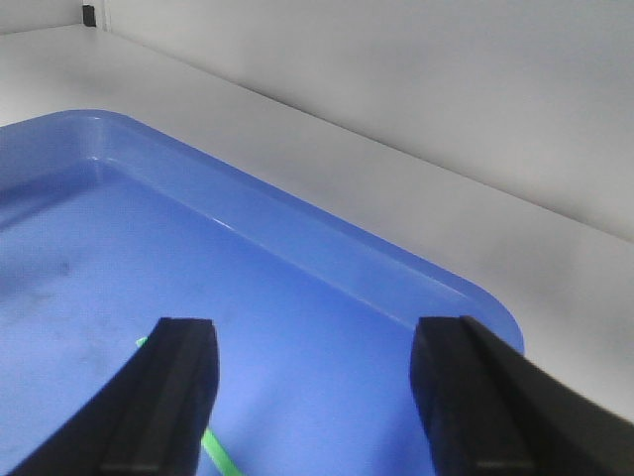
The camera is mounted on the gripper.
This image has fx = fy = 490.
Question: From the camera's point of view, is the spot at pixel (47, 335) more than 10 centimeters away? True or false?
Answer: True.

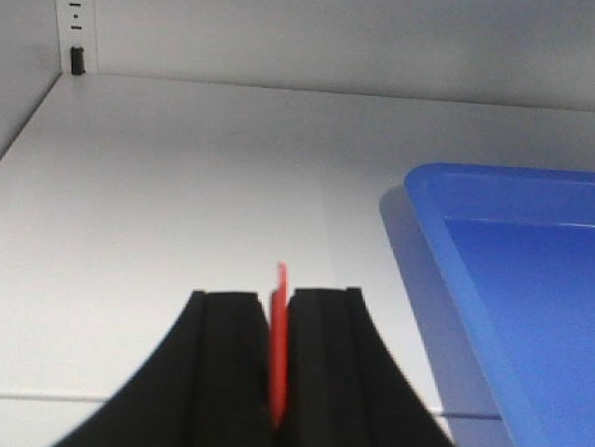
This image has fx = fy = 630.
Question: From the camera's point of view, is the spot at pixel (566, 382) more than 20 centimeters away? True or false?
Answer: True.

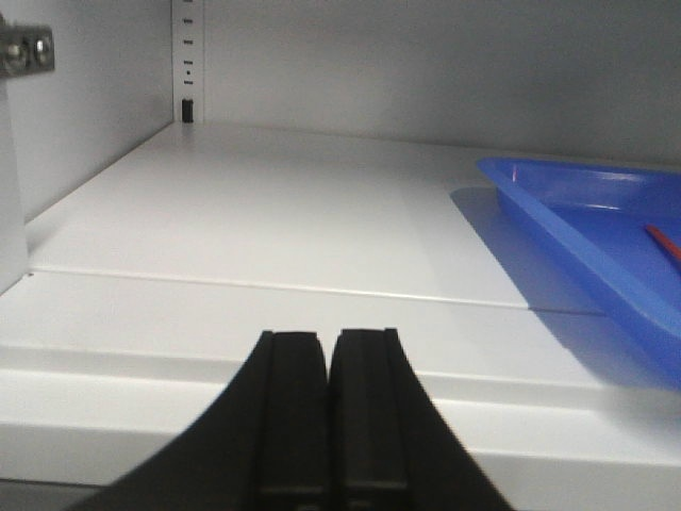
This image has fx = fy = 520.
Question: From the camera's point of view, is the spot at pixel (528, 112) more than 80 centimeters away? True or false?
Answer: False.

